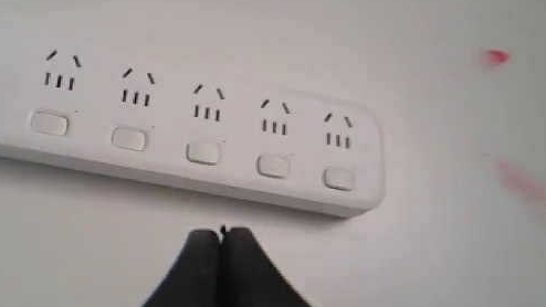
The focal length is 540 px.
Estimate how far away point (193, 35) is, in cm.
34.9
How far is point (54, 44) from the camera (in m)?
0.293
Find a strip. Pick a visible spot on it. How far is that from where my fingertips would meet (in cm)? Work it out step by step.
Where the fingertips would meet: at (222, 290), depth: about 12.0 cm
Strip: at (166, 119), depth: about 29.5 cm
Forward = object depth - fingertip depth = 29.5 - 12.0 = 17.5 cm
Right of the fingertips: about -2.8 cm
Down from the fingertips: about -4.6 cm
Straight-line distance = sqrt(forward^2 + right^2 + down^2) = sqrt(17.5^2 + (-2.8)^2 + (-4.6)^2) = 18.3 cm
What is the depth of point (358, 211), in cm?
31.5
